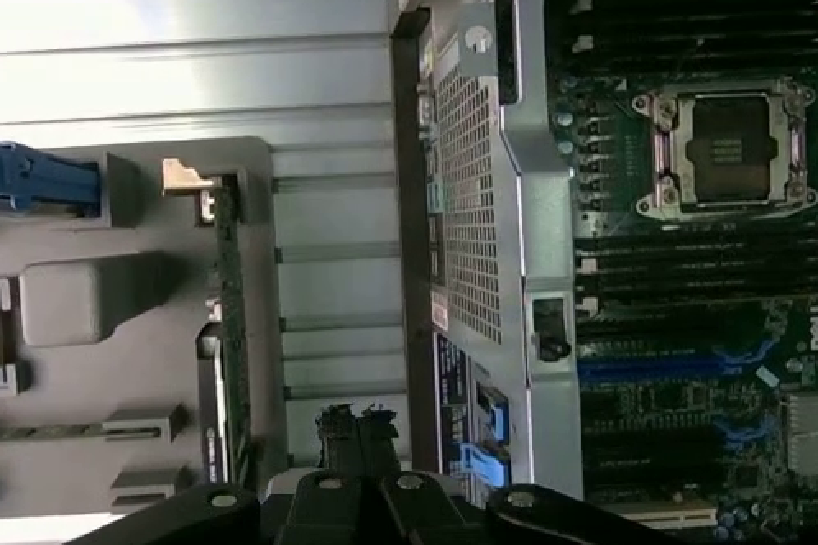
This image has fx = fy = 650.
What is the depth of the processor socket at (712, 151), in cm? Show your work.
True span ≈ 8.4 cm
Opposite edges: (653, 154), (804, 147)
Span in the image = √((804 - 653)² + (154 - 147)²) = 151 px
Depth = focal length × true span / span in the image = 650 × 8.4 / 151 = 36.2 cm
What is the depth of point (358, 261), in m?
0.369
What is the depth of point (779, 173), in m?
0.348
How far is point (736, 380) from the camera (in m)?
0.355
